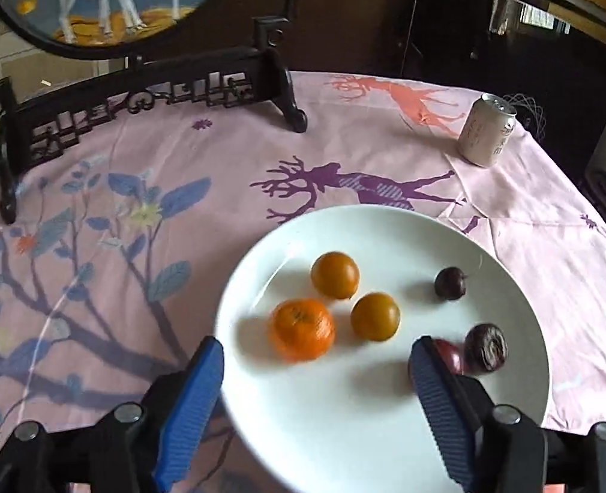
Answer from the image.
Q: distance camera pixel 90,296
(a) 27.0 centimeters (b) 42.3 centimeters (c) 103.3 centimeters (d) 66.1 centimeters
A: a
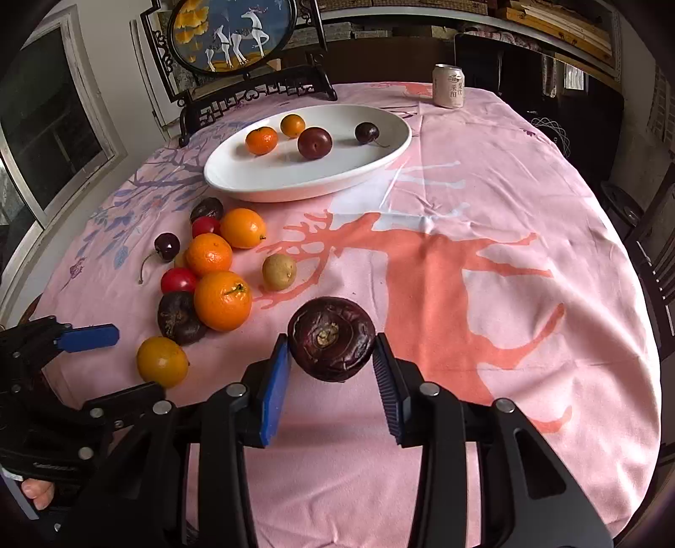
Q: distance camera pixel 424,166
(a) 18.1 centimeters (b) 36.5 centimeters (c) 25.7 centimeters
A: c
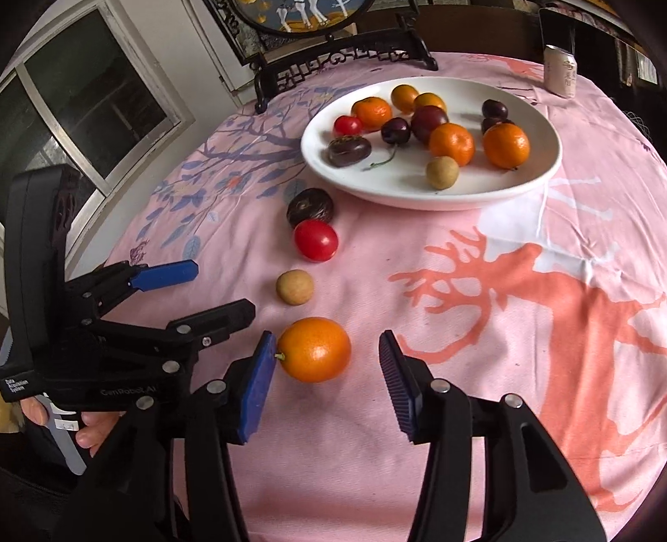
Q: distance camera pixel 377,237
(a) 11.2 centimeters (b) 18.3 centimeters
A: b
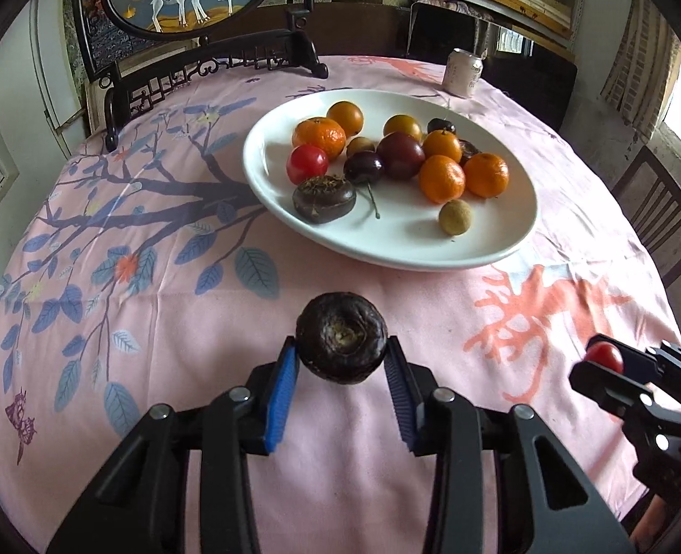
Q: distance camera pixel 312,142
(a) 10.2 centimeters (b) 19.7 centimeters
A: b
